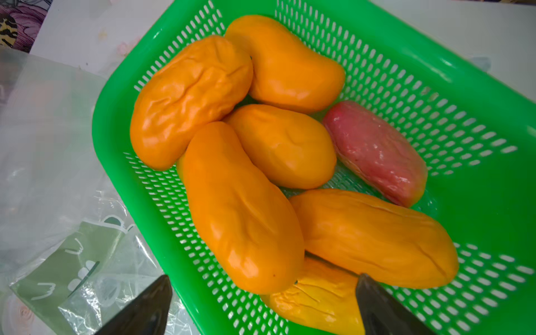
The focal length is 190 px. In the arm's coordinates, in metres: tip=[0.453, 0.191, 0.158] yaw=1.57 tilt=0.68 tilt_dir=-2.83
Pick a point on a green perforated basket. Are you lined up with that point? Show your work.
Green perforated basket: at (478, 96)
Where the gripper would land, going straight down: (278, 260)
Offset right in the image ≈ 0.139 m
Offset up in the image ≈ 0.107 m
Image right, in the arm's axes = (cos(yaw), sin(yaw)) = (cos(1.57), sin(1.57)) = (0.001, 1.000)
Image up, in the arm's axes = (-sin(yaw), cos(yaw)) = (-1.000, 0.001)
Move = offset right · image right + offset up · image up = 0.139 · (0.001, 1.000) + 0.107 · (-1.000, 0.001) = (-0.107, 0.139) m
Goal = tip + move = (0.453, 0.191) + (-0.107, 0.139) = (0.346, 0.330) m
Distance to move = √((-0.107)² + 0.139²) = 0.175 m
Lined up (within 0.02 m)? 0.175 ≥ 0.02, so no
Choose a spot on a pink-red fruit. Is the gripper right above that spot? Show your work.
Pink-red fruit: at (374, 151)
Where the gripper would land, going straight down: (278, 260)
Offset right in the image ≈ 0.086 m
Offset up in the image ≈ 0.088 m
Image right, in the arm's axes = (cos(yaw), sin(yaw)) = (cos(1.57), sin(1.57)) = (0.001, 1.000)
Image up, in the arm's axes = (-sin(yaw), cos(yaw)) = (-1.000, 0.001)
Move = offset right · image right + offset up · image up = 0.086 · (0.001, 1.000) + 0.088 · (-1.000, 0.001) = (-0.088, 0.086) m
Goal = tip + move = (0.453, 0.191) + (-0.088, 0.086) = (0.365, 0.277) m
Distance to move = √((-0.088)² + 0.086²) = 0.123 m
Lined up (within 0.02 m)? 0.123 ≥ 0.02, so no
